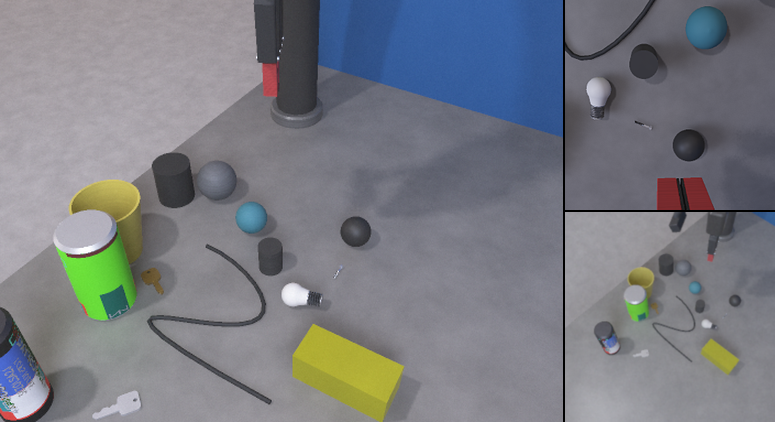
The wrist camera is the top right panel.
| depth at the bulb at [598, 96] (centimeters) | 33.8 |
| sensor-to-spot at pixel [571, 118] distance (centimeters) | 37.4 |
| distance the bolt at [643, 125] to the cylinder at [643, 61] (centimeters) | 9.5 |
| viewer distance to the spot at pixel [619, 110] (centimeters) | 37.5 |
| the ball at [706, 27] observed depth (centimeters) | 30.6 |
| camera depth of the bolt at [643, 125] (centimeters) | 38.1 |
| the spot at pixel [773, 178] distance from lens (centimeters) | 42.8 |
